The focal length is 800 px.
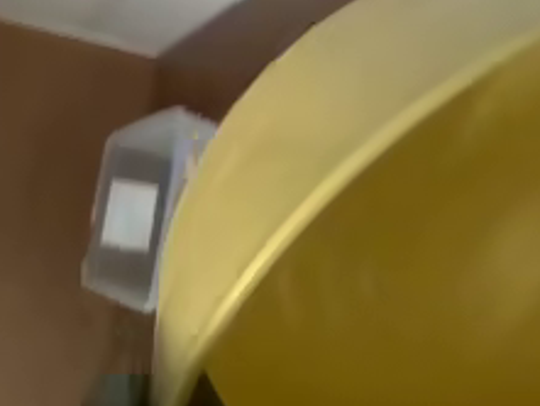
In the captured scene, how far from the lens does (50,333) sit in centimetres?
115.9

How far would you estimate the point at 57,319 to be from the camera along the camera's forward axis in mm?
1164

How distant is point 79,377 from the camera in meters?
1.173

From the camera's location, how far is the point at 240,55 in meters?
0.889

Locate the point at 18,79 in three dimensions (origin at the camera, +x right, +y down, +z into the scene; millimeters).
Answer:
(-382, -185, 1155)

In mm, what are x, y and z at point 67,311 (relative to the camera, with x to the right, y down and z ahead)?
(-302, 161, 1171)

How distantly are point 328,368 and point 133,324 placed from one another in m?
0.984

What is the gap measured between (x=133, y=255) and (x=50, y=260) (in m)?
0.229

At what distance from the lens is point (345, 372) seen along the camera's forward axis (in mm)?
141

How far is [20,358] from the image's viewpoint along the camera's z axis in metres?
1.137

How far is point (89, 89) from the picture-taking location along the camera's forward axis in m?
1.203

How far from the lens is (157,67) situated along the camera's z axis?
120.9 cm

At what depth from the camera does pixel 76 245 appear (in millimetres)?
1183

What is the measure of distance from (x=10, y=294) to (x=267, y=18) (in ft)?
1.903

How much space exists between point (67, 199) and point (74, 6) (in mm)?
306

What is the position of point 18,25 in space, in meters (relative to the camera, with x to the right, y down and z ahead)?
(-0.384, -0.269, 1.154)
